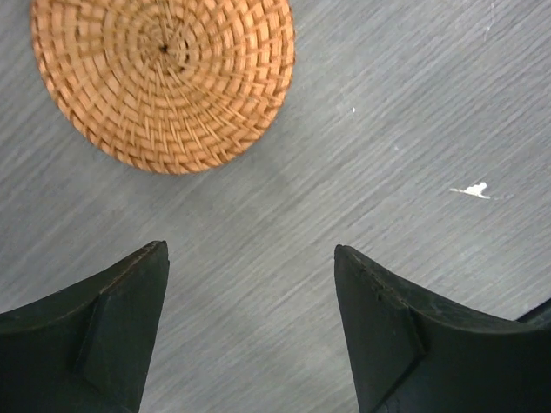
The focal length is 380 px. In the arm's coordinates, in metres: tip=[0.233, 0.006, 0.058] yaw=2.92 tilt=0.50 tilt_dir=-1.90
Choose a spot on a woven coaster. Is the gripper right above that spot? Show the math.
Woven coaster: pixel (165, 67)
Where the gripper would land: (246, 207)
Gap right in the image ≈ -0.034 m
Gap up in the image ≈ 0.068 m
Image right, in the arm's axes = (cos(yaw), sin(yaw)) = (cos(2.92), sin(2.92)) = (-0.976, 0.220)
Image up, in the arm's axes = (-sin(yaw), cos(yaw)) = (-0.220, -0.976)
Move = gap right × image right + gap up × image up = -0.034 × (-0.976, 0.220) + 0.068 × (-0.220, -0.976) = (0.018, -0.074) m
Target = tip + move = (0.233, 0.006) + (0.018, -0.074) = (0.251, -0.068) m
Length of the move = √(0.018² + (-0.074)²) = 0.076 m
Lined up (within 0.02 m)? 0.076 ≥ 0.02, so no
